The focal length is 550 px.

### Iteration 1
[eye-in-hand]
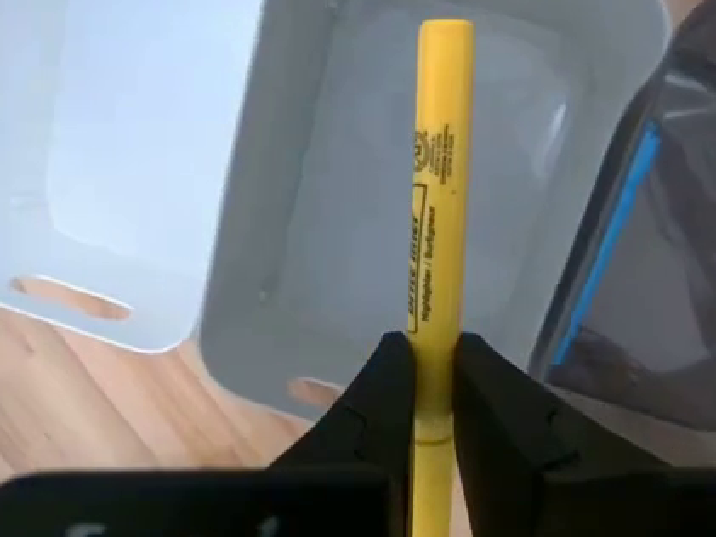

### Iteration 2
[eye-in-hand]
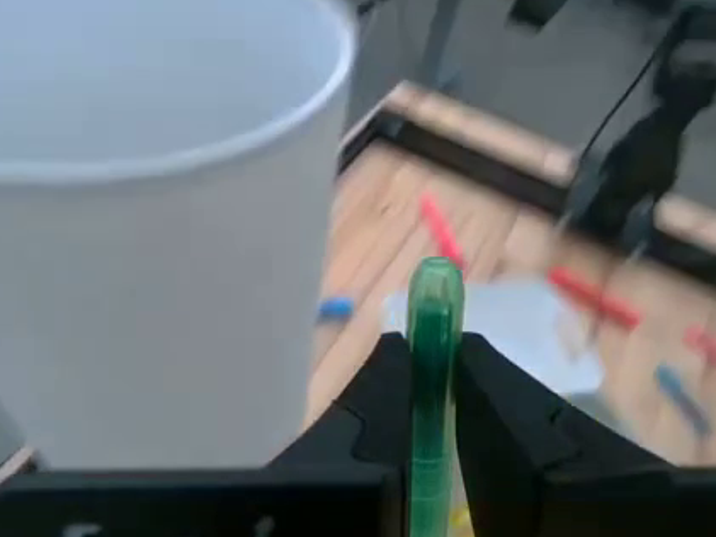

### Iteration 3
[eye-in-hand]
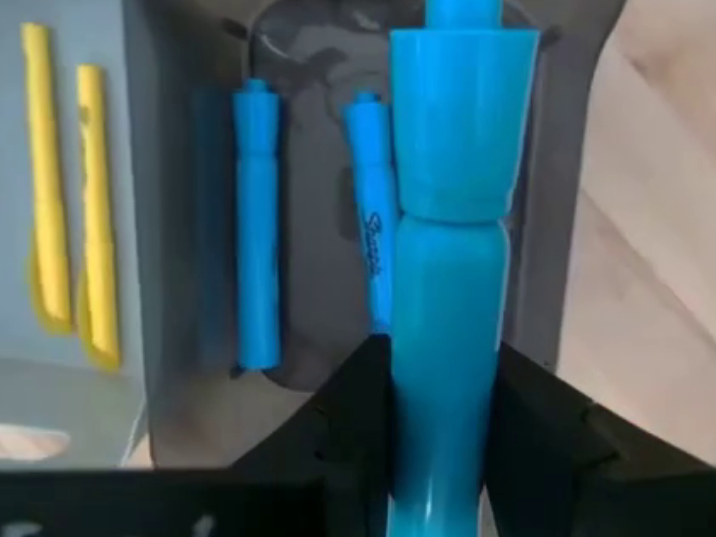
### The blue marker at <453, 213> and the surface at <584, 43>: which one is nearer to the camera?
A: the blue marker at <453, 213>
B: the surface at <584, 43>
A

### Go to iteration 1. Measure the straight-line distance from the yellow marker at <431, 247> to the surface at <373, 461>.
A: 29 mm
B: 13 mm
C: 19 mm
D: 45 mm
D

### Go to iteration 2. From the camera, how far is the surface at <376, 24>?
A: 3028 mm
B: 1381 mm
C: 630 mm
A

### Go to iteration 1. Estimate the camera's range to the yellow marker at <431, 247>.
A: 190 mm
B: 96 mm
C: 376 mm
B

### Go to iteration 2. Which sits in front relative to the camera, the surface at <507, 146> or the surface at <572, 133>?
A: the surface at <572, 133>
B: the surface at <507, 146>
B

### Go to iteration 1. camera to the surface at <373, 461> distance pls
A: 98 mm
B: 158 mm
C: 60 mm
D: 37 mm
C

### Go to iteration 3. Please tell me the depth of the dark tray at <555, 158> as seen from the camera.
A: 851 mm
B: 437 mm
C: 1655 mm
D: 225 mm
D

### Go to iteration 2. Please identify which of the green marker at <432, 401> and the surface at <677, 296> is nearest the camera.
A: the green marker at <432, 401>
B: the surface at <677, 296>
A

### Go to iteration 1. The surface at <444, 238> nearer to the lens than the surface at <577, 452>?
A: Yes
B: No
B

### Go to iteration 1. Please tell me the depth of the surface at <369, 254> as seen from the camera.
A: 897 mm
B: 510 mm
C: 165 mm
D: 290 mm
D

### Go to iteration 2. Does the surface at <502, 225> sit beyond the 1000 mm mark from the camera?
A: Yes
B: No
B

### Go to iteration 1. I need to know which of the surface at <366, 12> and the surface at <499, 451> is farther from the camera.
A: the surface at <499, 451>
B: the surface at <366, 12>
B

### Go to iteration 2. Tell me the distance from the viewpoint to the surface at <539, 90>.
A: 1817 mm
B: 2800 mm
B

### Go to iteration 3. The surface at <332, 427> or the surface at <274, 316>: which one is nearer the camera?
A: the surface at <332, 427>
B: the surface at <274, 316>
A

